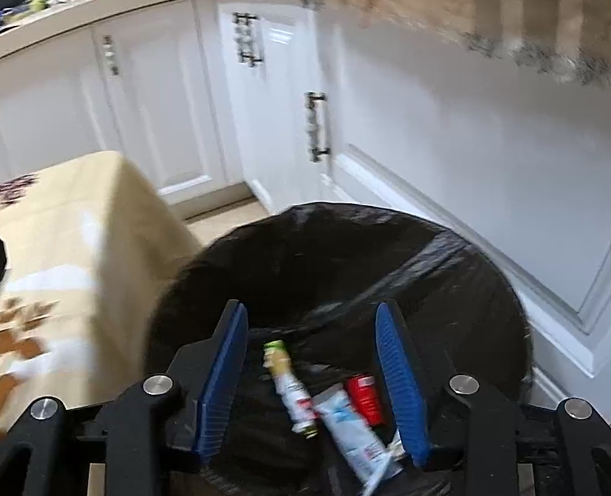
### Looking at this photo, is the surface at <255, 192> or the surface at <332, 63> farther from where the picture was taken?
the surface at <255, 192>

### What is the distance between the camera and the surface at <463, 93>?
approx. 313 mm

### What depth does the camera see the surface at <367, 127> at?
approx. 487 mm

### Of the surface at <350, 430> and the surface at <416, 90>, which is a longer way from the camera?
the surface at <416, 90>

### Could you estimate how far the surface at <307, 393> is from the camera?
approx. 338 mm

